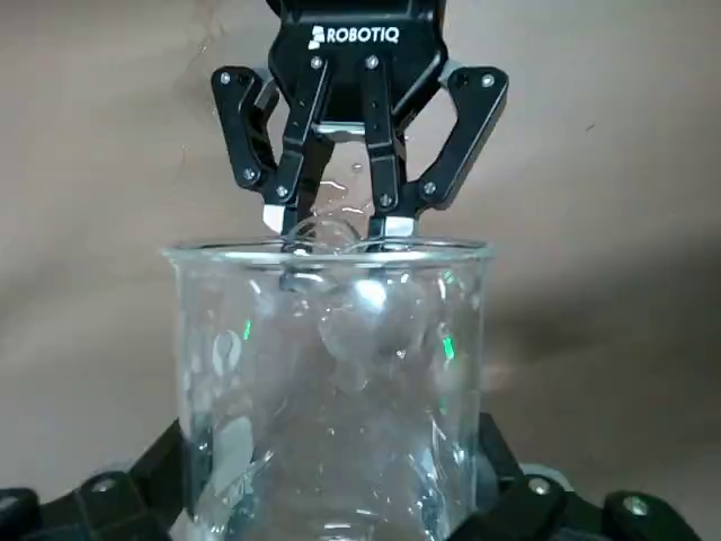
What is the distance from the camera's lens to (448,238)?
0.362m

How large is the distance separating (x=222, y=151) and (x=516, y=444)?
345 mm

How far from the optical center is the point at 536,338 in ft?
1.087

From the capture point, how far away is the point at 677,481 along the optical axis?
295 millimetres

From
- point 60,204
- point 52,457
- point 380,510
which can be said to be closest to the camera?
point 380,510

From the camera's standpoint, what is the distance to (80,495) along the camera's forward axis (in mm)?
94

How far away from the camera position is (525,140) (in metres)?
0.390

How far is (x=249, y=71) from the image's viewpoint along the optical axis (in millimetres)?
199

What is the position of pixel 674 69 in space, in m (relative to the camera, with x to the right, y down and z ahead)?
(0.294, -0.195, 0.408)

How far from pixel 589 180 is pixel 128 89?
0.442 metres

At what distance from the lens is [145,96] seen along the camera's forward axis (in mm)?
426

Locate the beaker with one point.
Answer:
(331, 372)

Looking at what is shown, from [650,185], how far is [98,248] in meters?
0.475

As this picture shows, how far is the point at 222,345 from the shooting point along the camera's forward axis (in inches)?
6.45

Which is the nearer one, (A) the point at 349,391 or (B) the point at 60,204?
(A) the point at 349,391

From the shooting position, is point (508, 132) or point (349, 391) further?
point (508, 132)

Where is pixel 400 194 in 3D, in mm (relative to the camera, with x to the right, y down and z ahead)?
(15, -33, 177)

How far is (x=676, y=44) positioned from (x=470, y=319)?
0.368 meters
